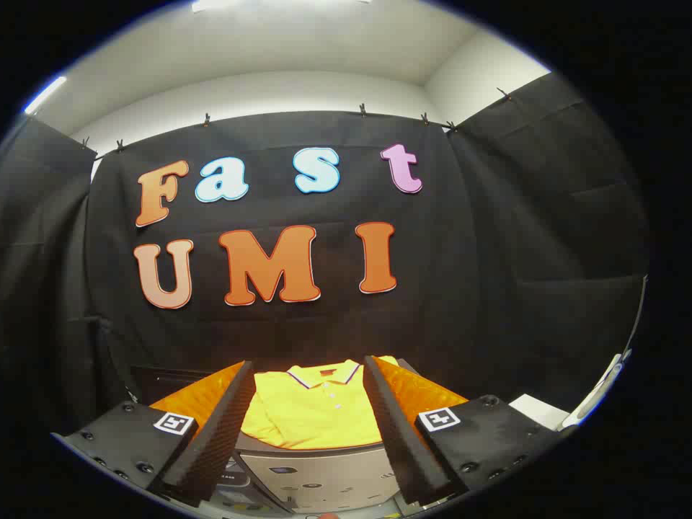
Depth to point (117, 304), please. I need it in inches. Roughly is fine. Roughly 18 inches.
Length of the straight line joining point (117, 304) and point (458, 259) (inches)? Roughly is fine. I'd say 42 inches.
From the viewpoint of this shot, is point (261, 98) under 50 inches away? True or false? True
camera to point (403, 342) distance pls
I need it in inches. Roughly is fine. About 24 inches.
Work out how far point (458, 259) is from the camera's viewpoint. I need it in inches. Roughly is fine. Estimated at 26 inches.
